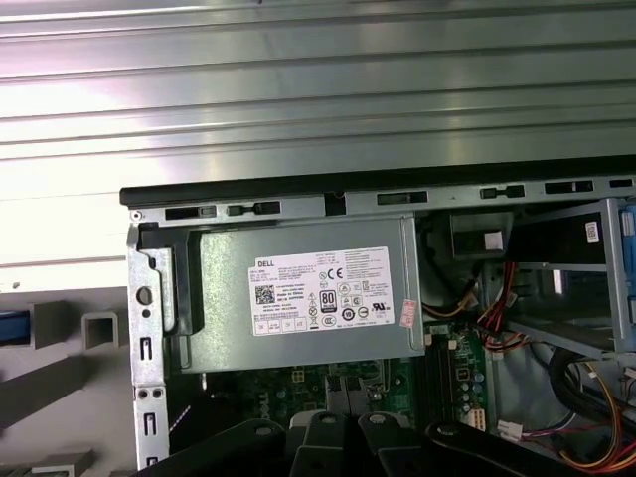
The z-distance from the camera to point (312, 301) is 8.5 inches.
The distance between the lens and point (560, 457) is 13.9 inches.
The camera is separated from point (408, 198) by 8.3 inches.
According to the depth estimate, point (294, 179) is 8.2 inches from the camera.
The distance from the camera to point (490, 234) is 8.8 inches.
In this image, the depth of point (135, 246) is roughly 7.9 inches.
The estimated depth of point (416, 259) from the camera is 8.6 inches.
